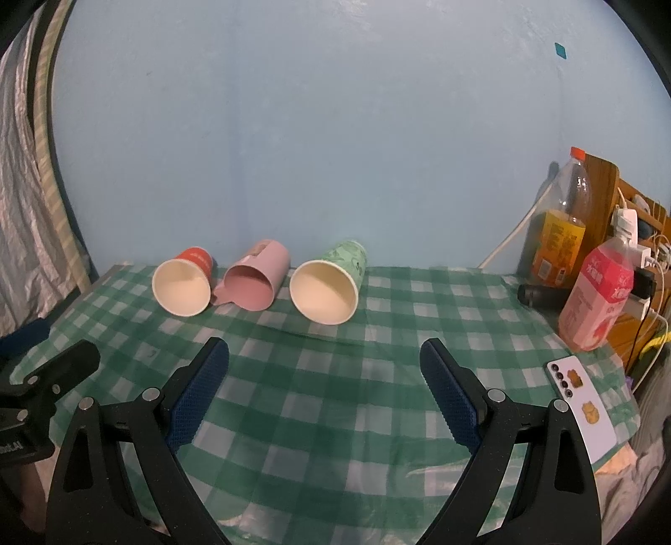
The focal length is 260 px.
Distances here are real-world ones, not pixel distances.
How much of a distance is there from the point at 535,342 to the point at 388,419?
243 millimetres

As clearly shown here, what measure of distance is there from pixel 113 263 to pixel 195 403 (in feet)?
2.079

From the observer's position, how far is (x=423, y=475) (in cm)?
15.5

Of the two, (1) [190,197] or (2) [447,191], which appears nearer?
(2) [447,191]

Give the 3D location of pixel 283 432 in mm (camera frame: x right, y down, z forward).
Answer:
(-38, 144, 200)

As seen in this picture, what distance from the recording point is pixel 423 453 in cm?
17.4

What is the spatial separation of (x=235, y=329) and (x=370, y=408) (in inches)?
7.59

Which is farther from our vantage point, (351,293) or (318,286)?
(318,286)

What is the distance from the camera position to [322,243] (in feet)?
1.386

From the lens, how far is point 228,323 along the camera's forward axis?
325 mm

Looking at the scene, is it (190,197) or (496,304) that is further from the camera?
(190,197)

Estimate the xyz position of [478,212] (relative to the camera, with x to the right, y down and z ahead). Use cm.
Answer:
(25.2, -9.9, 36.8)

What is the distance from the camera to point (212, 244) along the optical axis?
1.436 ft

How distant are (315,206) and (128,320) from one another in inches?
13.71

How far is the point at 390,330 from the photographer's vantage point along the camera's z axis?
0.314 m

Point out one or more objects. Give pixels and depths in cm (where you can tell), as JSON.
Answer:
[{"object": "orange-capped bottle", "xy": [562, 222]}, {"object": "pink bottle", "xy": [596, 297]}, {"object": "white phone", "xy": [583, 406]}, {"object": "red paper cup", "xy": [183, 287], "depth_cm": 34.4}, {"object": "pink handled mug", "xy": [254, 283], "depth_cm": 36.8}, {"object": "green paper cup", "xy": [329, 287], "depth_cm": 37.2}]

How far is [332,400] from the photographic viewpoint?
0.231 m

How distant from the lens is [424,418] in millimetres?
205
